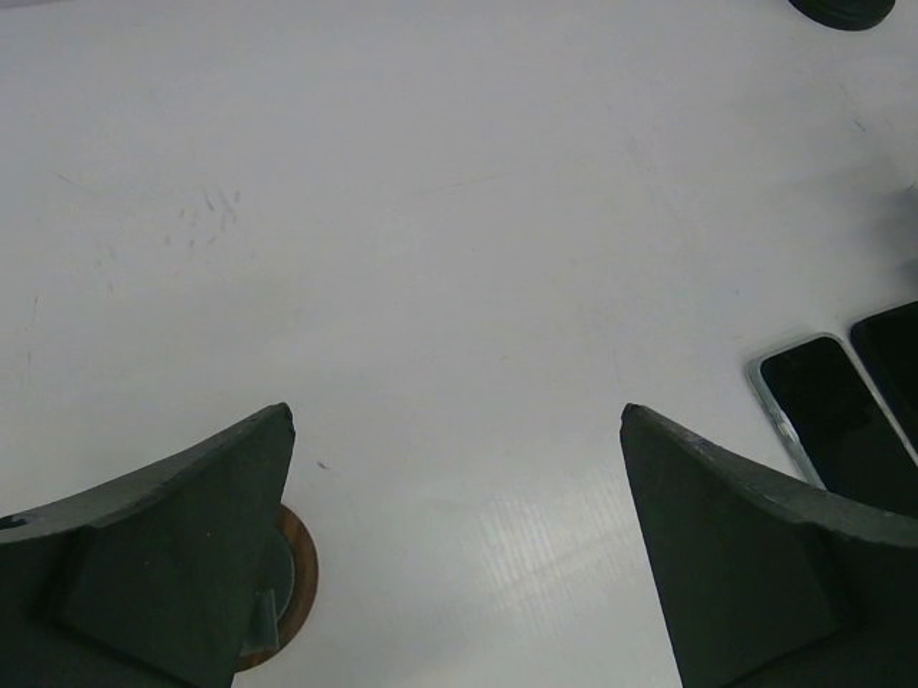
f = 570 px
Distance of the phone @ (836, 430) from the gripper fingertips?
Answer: My estimate: 336mm.
